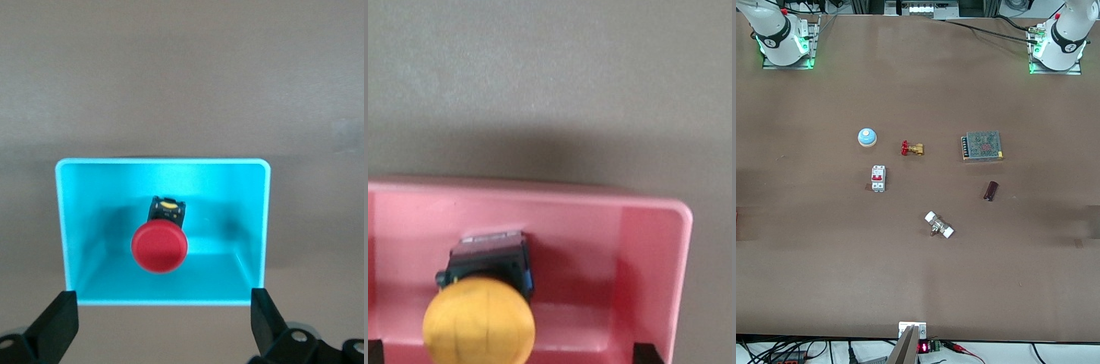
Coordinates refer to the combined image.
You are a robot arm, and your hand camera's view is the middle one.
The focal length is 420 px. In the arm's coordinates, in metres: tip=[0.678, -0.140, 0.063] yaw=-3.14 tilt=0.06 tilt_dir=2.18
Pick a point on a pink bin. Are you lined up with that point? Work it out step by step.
Pink bin: at (669, 264)
Where the gripper would land: (512, 353)
Offset right in the picture ≈ 0.060 m
Offset up in the picture ≈ 0.035 m
Picture right, in the arm's axes = (cos(yaw), sin(yaw)) = (cos(-3.14), sin(-3.14)) = (-1.000, -0.002)
Picture up, in the arm's axes = (-sin(yaw), cos(yaw)) = (0.002, -1.000)
Move = offset right × picture right + offset up × picture up = 0.060 × (-1.000, -0.002) + 0.035 × (0.002, -1.000) = (-0.060, -0.035) m
Target = tip + move = (0.678, -0.140) + (-0.060, -0.035) = (0.618, -0.175) m
Distance to move = √((-0.060)² + (-0.035)²) = 0.069 m
Lined up (within 0.02 m)? 0.069 ≥ 0.02, so no
